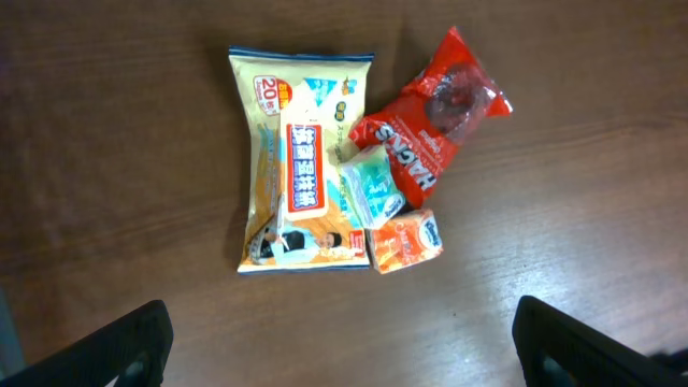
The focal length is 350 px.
viewer distance to the spot at pixel x=262, y=233	33.6 cm
the spot at pixel x=31, y=246/the spot at pixel x=411, y=18 farther from lens	The spot at pixel x=411, y=18
the spot at pixel x=416, y=89 depth estimate	37.3 cm
line length the spot at pixel x=140, y=212 to the spot at pixel x=19, y=27	19.8 cm
the spot at pixel x=140, y=212 camera depth	34.5 cm
the spot at pixel x=19, y=27 range from camera	32.0 cm
depth reading for the spot at pixel x=257, y=74	31.2 cm
